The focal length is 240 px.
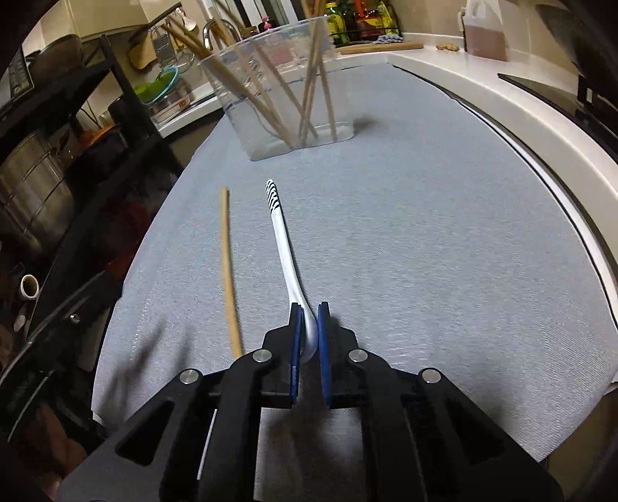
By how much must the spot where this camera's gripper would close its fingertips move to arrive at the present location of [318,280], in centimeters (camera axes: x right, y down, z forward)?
(0.5, -1.9, 2.3)

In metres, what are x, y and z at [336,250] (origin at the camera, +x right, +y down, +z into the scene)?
(0.019, -0.001, 0.162)

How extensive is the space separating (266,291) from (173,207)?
0.734 feet

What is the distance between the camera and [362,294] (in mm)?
137

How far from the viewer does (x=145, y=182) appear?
0.756m

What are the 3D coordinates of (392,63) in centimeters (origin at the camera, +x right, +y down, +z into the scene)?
(22.9, -52.1, 46.8)

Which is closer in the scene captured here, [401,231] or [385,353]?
[385,353]

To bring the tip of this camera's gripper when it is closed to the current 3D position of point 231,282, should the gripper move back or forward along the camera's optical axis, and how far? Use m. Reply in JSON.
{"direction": "forward", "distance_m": 0.043}

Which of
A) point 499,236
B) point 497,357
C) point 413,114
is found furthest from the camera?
point 413,114

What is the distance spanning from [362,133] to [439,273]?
0.204m

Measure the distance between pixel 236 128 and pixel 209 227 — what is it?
135mm

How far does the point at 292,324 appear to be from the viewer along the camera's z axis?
0.328ft

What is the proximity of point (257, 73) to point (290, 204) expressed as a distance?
0.157 meters

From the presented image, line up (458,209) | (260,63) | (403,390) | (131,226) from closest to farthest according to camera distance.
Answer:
(403,390), (458,209), (260,63), (131,226)

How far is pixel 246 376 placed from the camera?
0.222 feet

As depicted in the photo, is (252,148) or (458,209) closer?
(458,209)

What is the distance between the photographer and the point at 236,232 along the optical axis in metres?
0.207

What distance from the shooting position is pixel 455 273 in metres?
0.124

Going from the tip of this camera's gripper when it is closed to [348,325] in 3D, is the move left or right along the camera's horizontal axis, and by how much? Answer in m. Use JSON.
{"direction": "right", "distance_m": 0.021}

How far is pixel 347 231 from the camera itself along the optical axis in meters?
0.170

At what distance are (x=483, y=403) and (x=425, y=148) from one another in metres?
0.228

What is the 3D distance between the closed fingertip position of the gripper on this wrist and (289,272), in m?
0.038

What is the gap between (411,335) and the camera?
112mm

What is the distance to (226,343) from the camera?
0.141 metres

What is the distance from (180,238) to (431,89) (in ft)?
1.515

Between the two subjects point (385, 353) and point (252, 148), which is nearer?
point (385, 353)

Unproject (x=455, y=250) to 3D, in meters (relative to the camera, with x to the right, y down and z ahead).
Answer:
(0.095, -0.002, 0.133)
